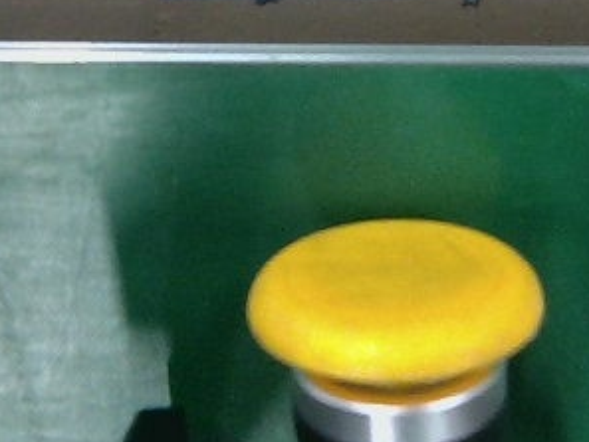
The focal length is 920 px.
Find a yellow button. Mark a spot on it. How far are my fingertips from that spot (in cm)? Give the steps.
Where the fingertips would meet: pixel (432, 431), depth ≈ 16.0 cm
Yellow button: pixel (393, 306), depth ≈ 11.5 cm
Forward = object depth - fingertip depth = 11.5 - 16.0 = -4.5 cm
Right of the fingertips ≈ -0.8 cm
Down from the fingertips ≈ -3.2 cm
Total distance = √(forward² + right² + down²) = √((-4.5)² + (-0.8)² + (-3.2)²) = 5.6 cm
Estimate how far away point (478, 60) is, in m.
0.137
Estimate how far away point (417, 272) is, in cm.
12.2
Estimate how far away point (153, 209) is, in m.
0.140
